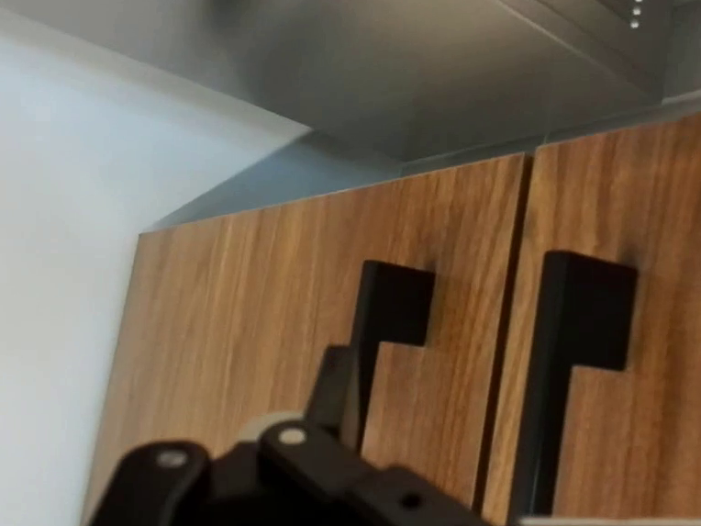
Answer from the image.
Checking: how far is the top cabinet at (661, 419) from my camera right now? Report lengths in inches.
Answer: 7.7 in
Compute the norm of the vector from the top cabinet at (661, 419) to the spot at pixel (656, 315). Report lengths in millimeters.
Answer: 33 mm
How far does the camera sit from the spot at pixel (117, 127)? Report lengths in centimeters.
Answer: 78.7 cm
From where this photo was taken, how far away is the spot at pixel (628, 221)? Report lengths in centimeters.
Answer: 22.2 cm
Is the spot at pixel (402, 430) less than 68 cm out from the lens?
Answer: yep
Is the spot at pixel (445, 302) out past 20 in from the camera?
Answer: nope
